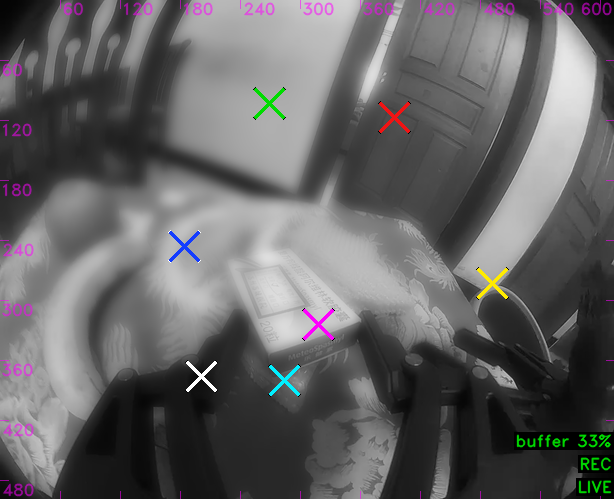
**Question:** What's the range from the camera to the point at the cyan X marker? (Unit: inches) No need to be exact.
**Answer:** Depth: 5 inches.

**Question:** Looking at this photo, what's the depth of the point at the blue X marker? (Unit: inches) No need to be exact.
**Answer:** It's about 8 inches away.

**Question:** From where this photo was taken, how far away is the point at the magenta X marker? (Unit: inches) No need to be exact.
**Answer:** That's 4 inches.

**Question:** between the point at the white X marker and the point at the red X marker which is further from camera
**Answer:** The point at the red X marker, by depth.

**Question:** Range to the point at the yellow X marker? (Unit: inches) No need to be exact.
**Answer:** 43 inches or so.

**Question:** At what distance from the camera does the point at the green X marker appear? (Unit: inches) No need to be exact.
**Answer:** Its depth is about 41 inches.

